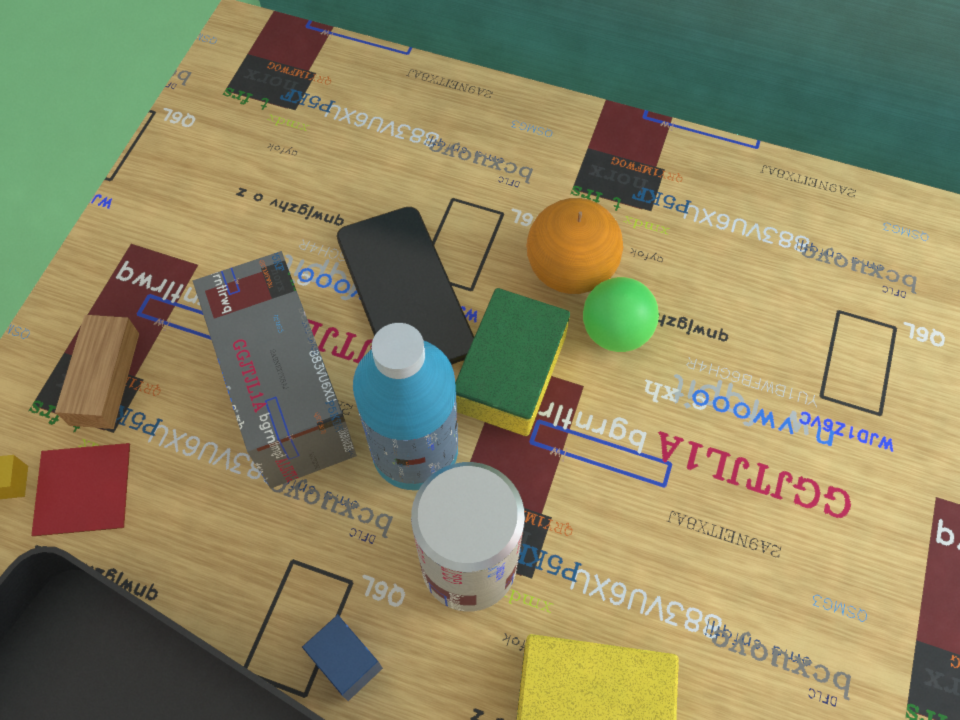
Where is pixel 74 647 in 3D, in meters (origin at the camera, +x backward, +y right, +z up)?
(-0.618, -0.270, -0.191)

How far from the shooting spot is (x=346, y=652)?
58.8 centimetres

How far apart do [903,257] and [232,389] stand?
1.774 feet

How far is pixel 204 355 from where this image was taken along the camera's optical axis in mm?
717

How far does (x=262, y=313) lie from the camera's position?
646mm

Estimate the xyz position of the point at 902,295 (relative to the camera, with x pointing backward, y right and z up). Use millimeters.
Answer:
(-743, 339, 52)

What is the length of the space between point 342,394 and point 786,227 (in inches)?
15.37

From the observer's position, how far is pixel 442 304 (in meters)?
0.73

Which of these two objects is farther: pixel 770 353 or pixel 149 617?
pixel 770 353

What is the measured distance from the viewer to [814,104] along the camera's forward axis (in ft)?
2.78

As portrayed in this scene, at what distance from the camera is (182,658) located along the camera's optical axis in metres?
0.61

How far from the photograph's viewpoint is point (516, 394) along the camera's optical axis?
0.66 m

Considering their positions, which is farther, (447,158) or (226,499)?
(447,158)

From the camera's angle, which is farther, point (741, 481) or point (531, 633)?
point (741, 481)

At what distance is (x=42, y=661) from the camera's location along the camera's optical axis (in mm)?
614

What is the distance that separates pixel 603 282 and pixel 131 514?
15.03 inches

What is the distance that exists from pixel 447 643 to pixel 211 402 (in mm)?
252
